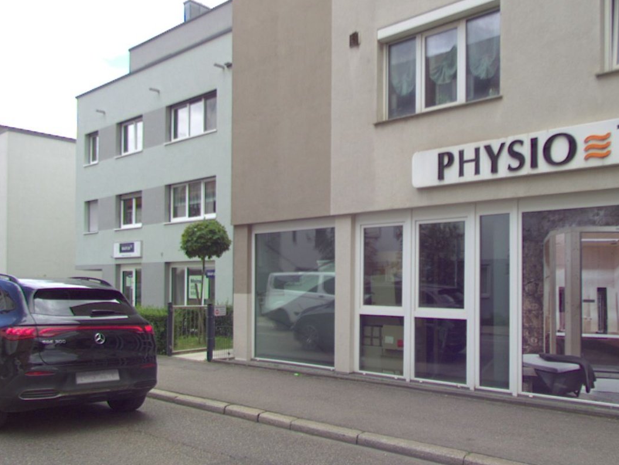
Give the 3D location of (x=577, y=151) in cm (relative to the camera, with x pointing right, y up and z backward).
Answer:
(324, 94, -704)

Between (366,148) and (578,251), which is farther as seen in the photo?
(366,148)

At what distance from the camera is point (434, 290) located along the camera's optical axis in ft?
29.7

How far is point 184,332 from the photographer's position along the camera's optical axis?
6.27 meters

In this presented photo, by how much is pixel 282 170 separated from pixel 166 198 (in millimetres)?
11472

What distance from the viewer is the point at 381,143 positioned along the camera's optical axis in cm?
899

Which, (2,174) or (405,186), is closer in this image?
(405,186)

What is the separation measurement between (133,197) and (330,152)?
14799 mm

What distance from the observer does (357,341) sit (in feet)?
30.5

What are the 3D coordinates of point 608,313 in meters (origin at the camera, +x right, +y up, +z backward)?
(3.56, -0.93, -6.80)

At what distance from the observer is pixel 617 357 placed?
667cm

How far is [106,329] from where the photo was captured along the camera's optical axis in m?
5.52

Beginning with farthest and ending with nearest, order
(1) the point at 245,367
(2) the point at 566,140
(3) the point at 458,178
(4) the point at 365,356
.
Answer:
(1) the point at 245,367, (4) the point at 365,356, (3) the point at 458,178, (2) the point at 566,140

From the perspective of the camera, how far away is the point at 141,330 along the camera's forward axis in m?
5.81

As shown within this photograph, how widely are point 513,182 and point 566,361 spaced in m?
2.28

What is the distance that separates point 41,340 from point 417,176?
5289 millimetres

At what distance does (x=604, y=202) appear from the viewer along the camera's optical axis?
6926 mm

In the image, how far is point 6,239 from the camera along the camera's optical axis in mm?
30599

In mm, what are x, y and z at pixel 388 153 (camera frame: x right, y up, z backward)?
(1206, 1146, -8882)

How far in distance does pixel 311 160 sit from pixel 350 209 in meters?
1.22

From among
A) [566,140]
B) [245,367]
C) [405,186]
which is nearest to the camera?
[566,140]

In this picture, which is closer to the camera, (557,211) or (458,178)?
(557,211)

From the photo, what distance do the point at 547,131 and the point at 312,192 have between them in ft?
13.2
